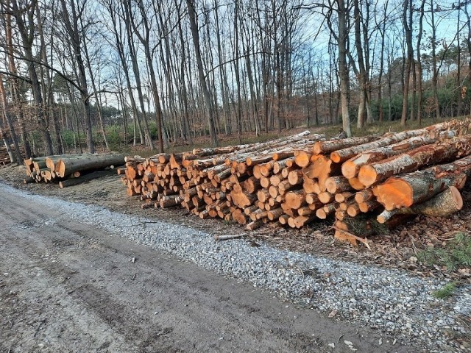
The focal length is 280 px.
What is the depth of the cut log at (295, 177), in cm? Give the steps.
Edge pixels: (295, 169), (295, 185)
Actual size ≈ 25.6 cm
Size in the image = 185 - 169 = 16 px
Depth = focal length × actual size / size in the image = 280 × 25.6 / 16 = 448.0 cm
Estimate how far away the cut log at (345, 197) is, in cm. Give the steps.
Edge pixels: (334, 199), (355, 193)
Actual size ≈ 30.9 cm
Size in the image = √((355 - 334)² + (199 - 193)²) = 22 px
Depth = focal length × actual size / size in the image = 280 × 30.9 / 22 = 393.3 cm
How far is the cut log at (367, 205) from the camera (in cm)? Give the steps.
Edge pixels: (359, 209), (379, 203)
Actual size ≈ 29.7 cm
Size in the image = √((379 - 359)² + (209 - 203)²) = 21 px
Depth = focal length × actual size / size in the image = 280 × 29.7 / 21 = 396.0 cm
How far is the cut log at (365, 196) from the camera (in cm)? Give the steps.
Edge pixels: (354, 199), (373, 192)
Actual size ≈ 27.2 cm
Size in the image = √((373 - 354)² + (199 - 192)²) = 20 px
Depth = focal length × actual size / size in the image = 280 × 27.2 / 20 = 380.8 cm
